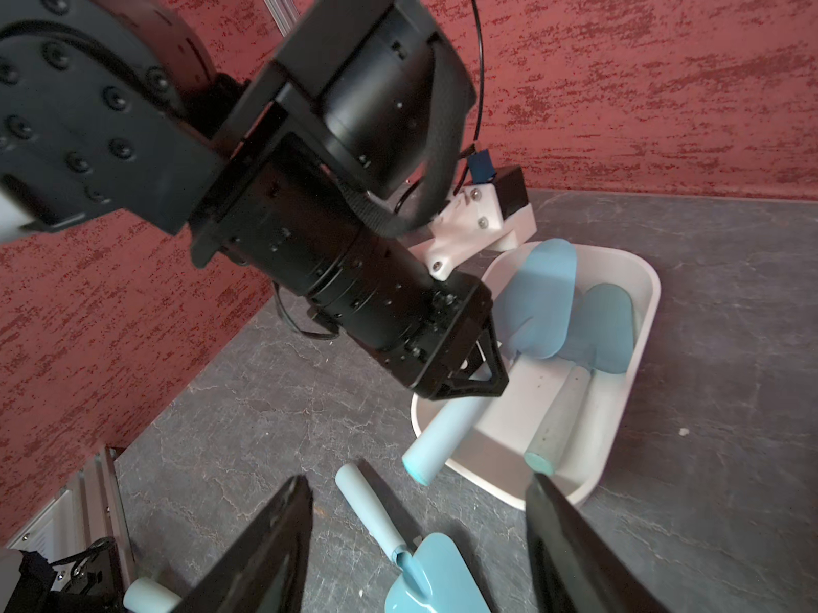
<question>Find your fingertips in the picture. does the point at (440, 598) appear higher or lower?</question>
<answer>Lower</answer>
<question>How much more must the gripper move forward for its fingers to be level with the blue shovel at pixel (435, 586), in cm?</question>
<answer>Around 8.3 cm</answer>
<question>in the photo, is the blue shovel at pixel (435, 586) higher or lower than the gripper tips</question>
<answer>Lower</answer>
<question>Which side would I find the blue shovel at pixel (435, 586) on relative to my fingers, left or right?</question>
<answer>Right</answer>
